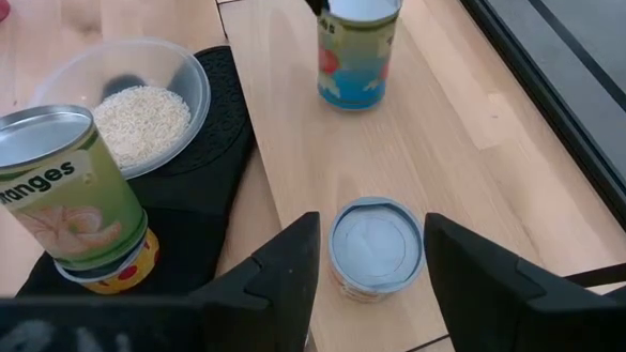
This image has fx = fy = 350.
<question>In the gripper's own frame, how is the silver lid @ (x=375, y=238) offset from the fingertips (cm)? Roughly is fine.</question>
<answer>1 cm to the right, 6 cm down, 10 cm forward</answer>
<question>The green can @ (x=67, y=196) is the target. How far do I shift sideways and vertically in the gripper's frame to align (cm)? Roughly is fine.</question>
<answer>18 cm to the left, 3 cm down</answer>
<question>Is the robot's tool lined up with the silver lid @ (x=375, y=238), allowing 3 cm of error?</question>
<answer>nope</answer>
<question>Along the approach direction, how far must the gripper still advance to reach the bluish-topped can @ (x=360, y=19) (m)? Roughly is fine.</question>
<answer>0.18 m</answer>
